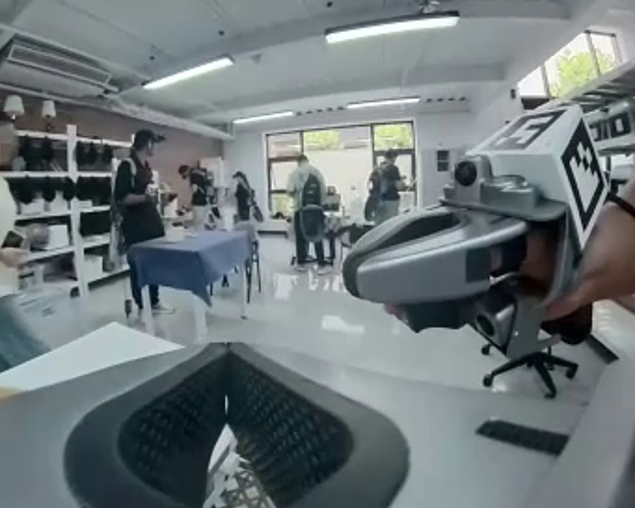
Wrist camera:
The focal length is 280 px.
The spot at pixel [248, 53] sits 2.56 metres from the camera.
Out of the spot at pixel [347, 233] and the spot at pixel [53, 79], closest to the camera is the spot at pixel [53, 79].
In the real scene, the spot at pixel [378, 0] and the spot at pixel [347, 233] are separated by 2.77 metres, point to point.
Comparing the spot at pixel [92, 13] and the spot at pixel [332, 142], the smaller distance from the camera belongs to the spot at pixel [92, 13].
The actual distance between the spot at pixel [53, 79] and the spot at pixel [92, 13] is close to 1.03 metres.
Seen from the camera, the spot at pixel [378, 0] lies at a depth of 2.14 metres.
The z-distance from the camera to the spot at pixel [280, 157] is 5.18 metres.
